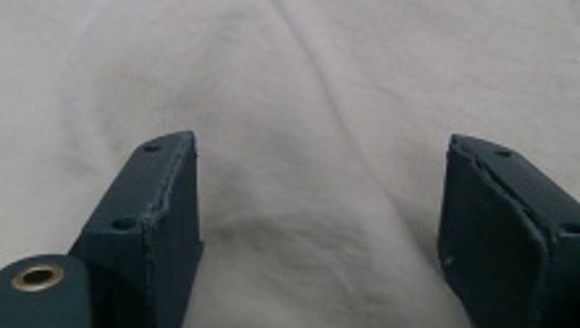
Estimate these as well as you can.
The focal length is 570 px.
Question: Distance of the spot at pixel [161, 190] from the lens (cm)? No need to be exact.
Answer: approximately 8 cm

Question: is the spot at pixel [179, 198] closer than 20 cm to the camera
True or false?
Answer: true

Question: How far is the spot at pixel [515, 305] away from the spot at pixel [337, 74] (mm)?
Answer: approximately 89 mm

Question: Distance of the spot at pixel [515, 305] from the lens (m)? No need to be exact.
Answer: approximately 0.08 m

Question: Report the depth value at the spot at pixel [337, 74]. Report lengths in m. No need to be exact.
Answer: approximately 0.15 m

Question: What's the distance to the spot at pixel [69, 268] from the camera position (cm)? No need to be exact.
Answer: approximately 7 cm

